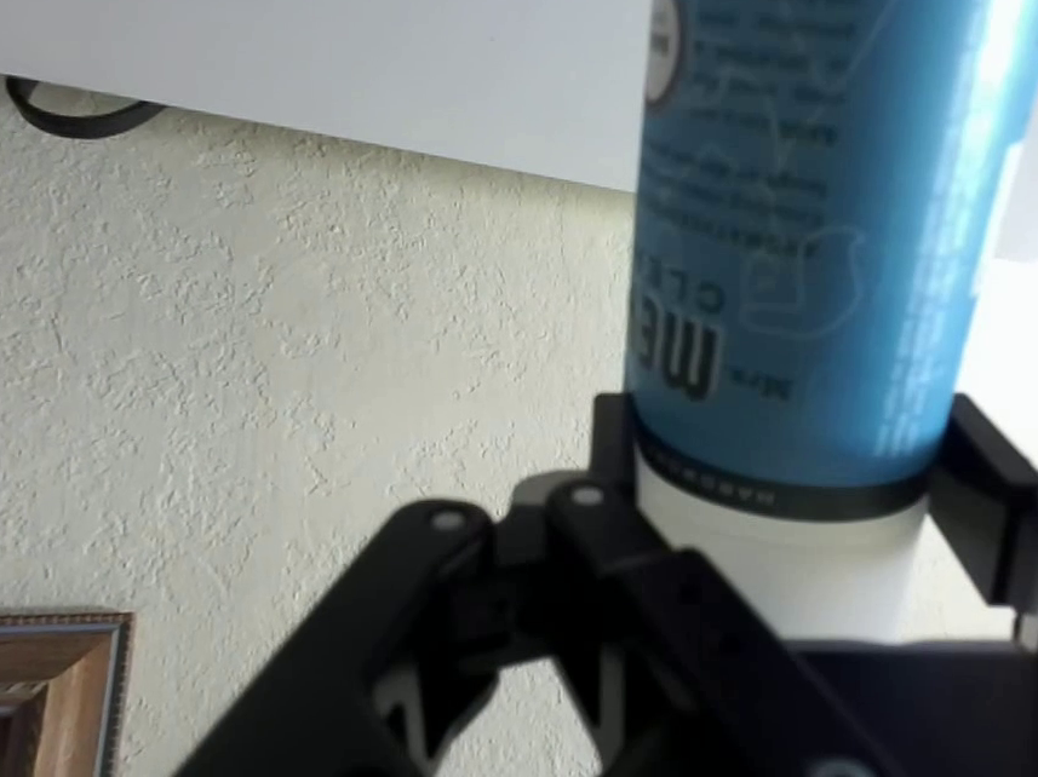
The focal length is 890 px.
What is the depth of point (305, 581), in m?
0.412
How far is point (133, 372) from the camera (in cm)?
41.0
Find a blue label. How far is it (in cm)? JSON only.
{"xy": [853, 18], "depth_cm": 10.8}
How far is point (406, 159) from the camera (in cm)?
49.8
